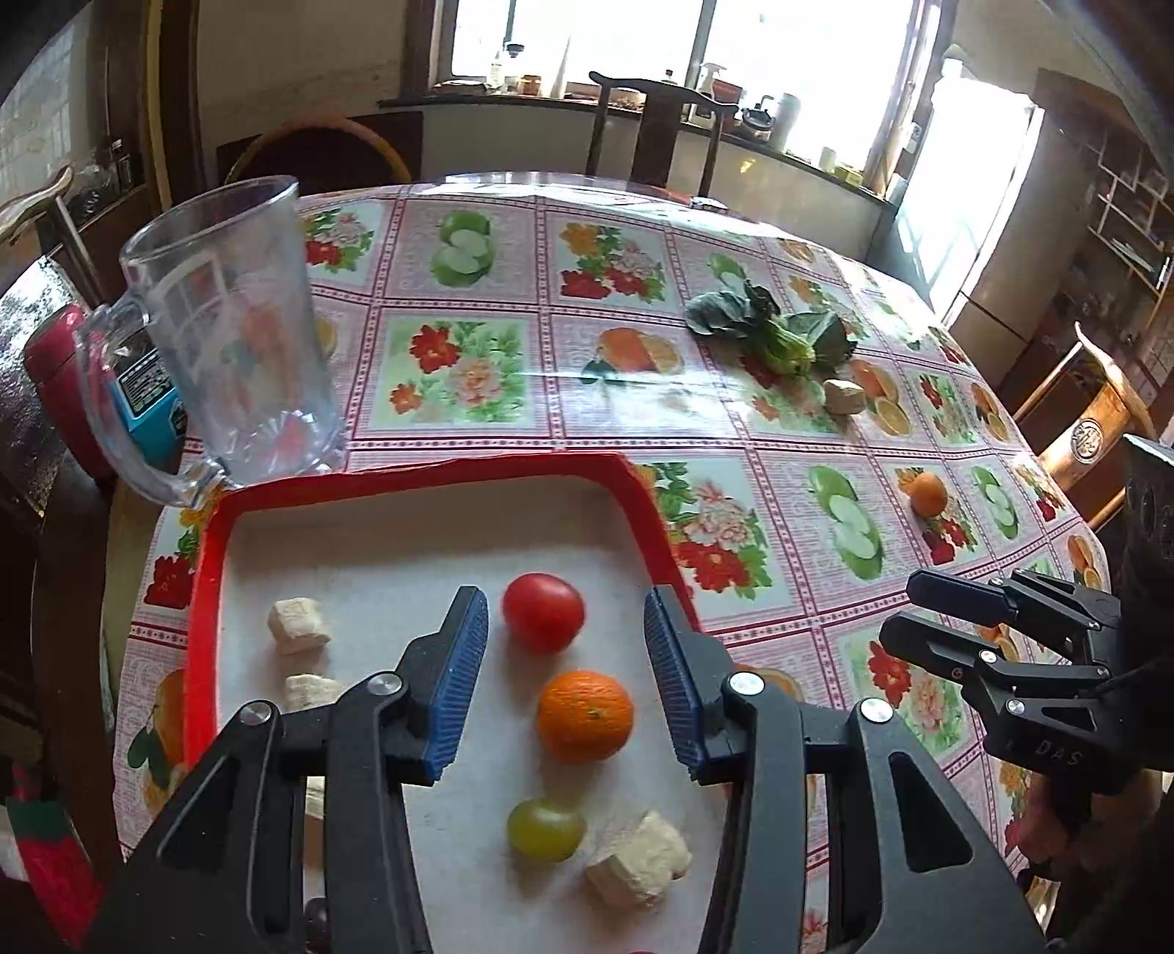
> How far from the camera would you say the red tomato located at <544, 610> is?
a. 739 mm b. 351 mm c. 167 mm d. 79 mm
c
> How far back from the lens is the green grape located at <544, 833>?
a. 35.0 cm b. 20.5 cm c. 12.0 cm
c
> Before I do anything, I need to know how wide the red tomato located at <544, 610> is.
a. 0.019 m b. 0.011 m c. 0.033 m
c
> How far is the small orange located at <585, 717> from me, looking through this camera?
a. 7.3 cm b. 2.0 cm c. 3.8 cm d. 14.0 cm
d
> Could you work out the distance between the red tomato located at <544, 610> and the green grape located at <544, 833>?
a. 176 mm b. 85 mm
b
